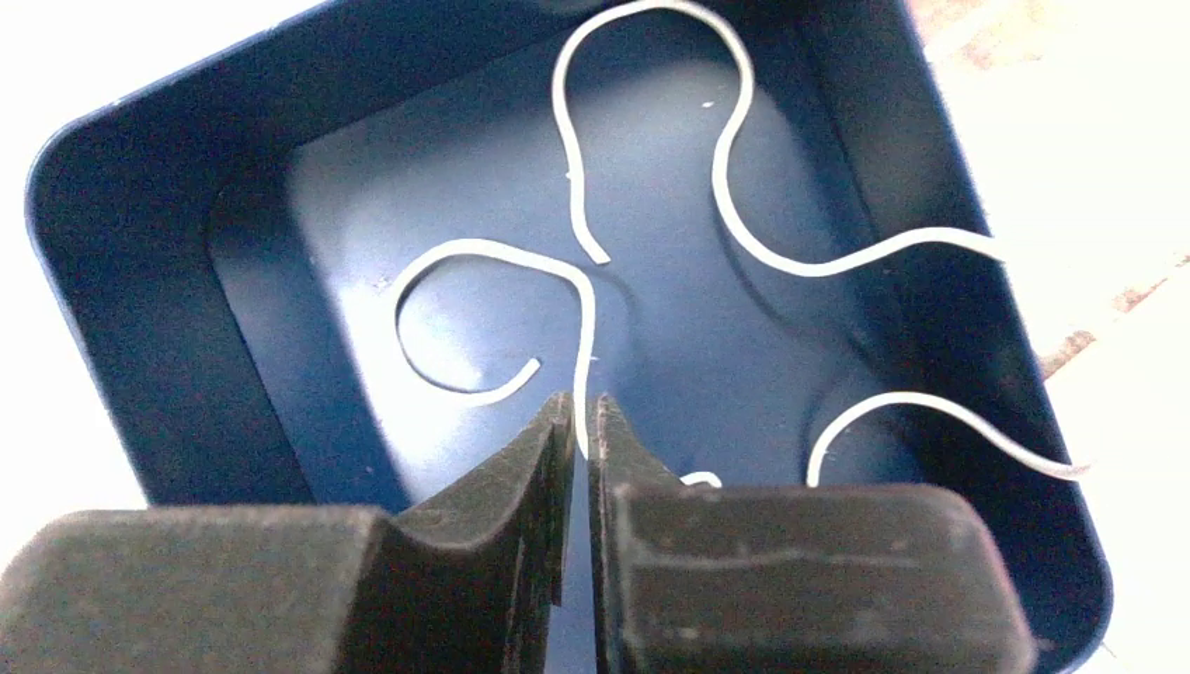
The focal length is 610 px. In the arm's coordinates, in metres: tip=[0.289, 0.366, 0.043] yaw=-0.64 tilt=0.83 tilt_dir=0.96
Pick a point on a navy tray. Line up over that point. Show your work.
Navy tray: at (242, 197)
Going straight down, the gripper lands at: (590, 393)
Offset right in the picture ~ -0.102 m
Offset up in the picture ~ 0.059 m
Picture right, in the arm's axes = (cos(yaw), sin(yaw)) = (cos(-0.64), sin(-0.64)) = (0.802, -0.597)
Picture up, in the arm's axes = (-sin(yaw), cos(yaw)) = (0.597, 0.802)
Move = offset right * picture right + offset up * picture up = -0.102 * (0.802, -0.597) + 0.059 * (0.597, 0.802) = (-0.047, 0.108) m
Goal = tip + move = (0.289, 0.366) + (-0.047, 0.108) = (0.242, 0.474) m
Length of the move = sqrt((-0.047)**2 + 0.108**2) = 0.118 m
Already lined up (within 0.02 m)? 0.118 >= 0.02, so no
